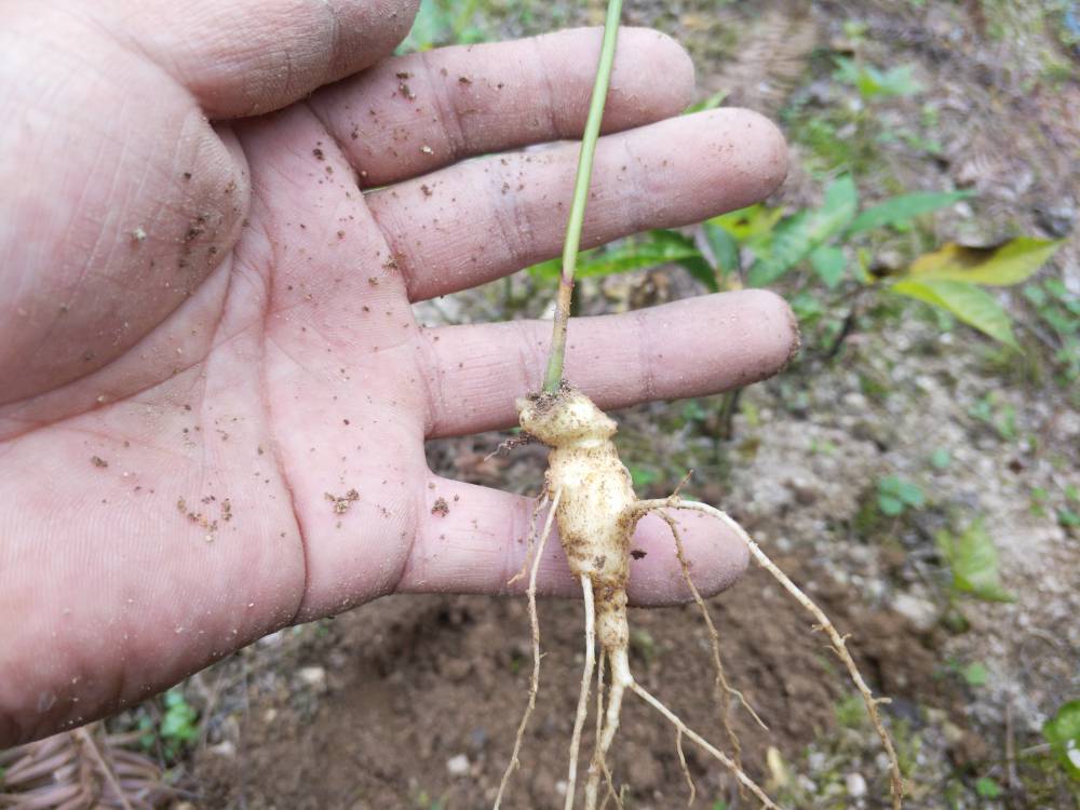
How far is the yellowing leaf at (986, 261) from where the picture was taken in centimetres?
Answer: 43.3
